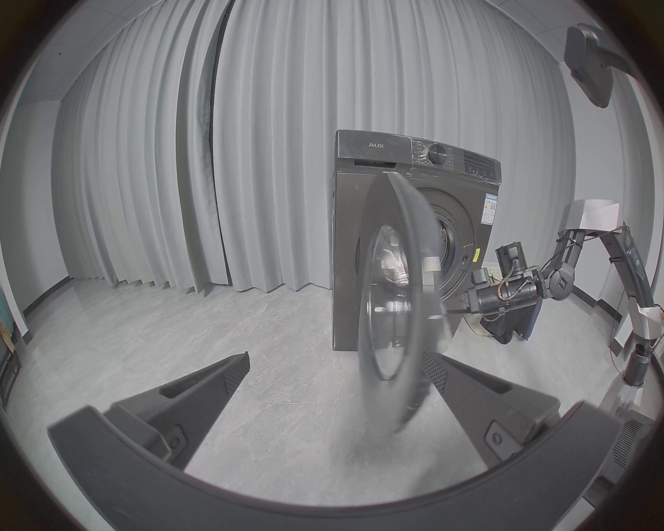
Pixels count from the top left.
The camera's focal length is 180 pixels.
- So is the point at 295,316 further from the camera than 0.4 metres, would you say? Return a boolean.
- True
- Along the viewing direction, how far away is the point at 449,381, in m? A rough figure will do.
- 0.07 metres
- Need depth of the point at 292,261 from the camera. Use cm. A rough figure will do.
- 112 centimetres
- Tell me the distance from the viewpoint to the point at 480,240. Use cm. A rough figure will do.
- 55 centimetres
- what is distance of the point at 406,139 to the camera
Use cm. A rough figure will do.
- 43 centimetres
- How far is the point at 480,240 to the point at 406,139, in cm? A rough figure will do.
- 45 centimetres
